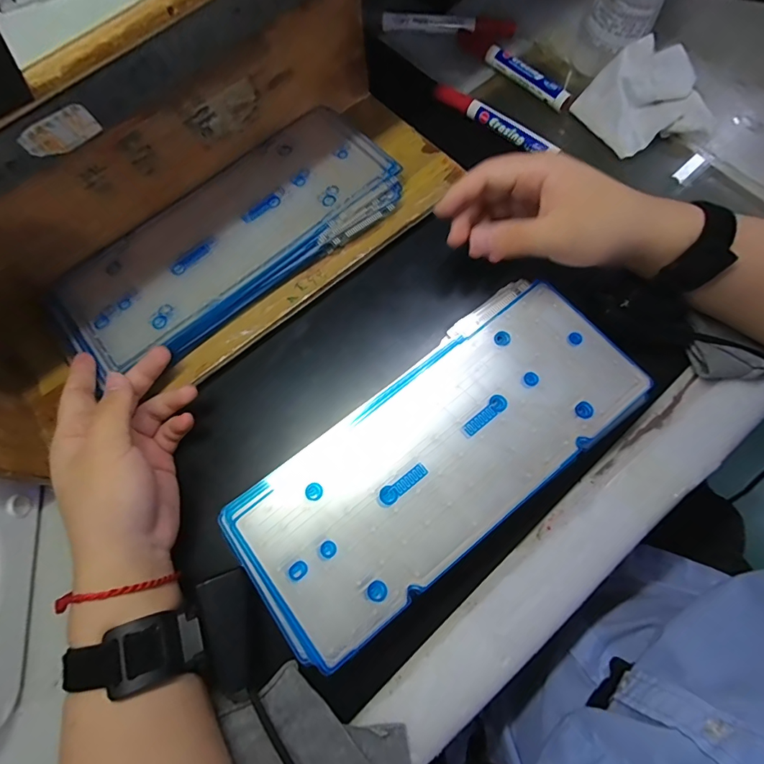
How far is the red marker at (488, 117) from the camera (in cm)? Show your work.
Edges: (439, 84), (555, 152)
Actual span parallel to the image plane ≈ 13.0 cm
Span in pixels = √((555 − 439)² + (152 − 84)²) = 134 px
Focal length ≈ 420 px
Distance from the camera = focal length × actual span ÷ span in pixels = 420 × 13.0 ÷ 134 = 40.7 cm
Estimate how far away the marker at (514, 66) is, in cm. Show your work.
Edges: (460, 31), (567, 104)
Actual span parallel to the image plane ≈ 13.1 cm
Span in pixels = √((567 − 460)² + (104 − 31)²) = 130 px
Distance from the camera = focal length × actual span ÷ span in pixels = 420 × 13.1 ÷ 130 = 42.3 cm
